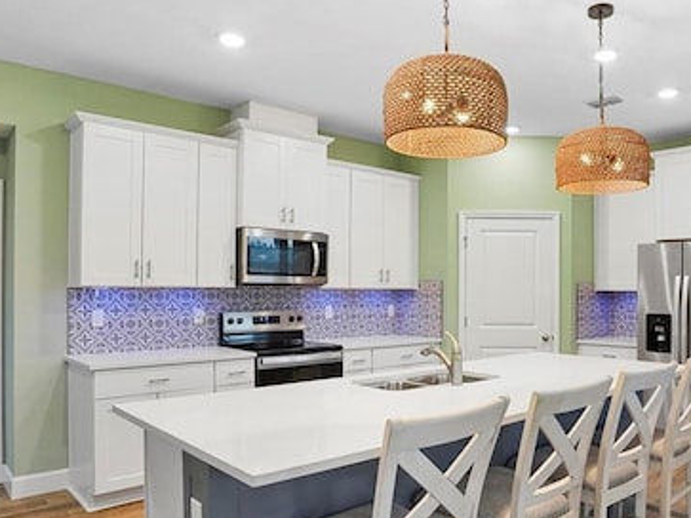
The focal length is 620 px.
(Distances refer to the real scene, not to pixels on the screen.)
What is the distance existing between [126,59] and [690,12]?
3218 mm

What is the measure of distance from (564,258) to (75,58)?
3922 millimetres

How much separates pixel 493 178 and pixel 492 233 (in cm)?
49

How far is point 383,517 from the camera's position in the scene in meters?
1.46

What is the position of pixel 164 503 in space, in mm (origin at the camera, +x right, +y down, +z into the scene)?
(-594, 820, 2099)

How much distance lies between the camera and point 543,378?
2827 mm

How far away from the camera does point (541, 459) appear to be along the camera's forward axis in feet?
8.06

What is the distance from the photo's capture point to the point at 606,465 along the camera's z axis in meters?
2.21

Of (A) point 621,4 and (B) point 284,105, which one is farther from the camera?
(B) point 284,105

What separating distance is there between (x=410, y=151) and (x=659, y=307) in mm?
3118

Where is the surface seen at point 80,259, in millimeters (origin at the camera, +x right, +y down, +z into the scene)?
(-1608, 22, 4088)

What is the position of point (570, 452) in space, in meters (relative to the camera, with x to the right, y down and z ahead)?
(0.75, 0.64, 1.93)

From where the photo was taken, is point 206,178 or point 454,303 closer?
point 206,178

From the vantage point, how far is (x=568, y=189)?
308cm

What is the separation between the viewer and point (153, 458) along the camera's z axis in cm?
219

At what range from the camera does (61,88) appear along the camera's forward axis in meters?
4.36

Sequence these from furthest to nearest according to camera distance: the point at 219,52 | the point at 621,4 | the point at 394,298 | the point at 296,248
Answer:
the point at 394,298 > the point at 296,248 > the point at 219,52 > the point at 621,4

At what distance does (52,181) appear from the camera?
14.2 feet

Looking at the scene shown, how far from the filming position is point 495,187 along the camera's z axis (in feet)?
17.9

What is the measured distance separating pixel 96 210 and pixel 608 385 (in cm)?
332

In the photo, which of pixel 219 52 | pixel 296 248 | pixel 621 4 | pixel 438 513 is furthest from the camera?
pixel 296 248

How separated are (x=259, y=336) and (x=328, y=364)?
666mm
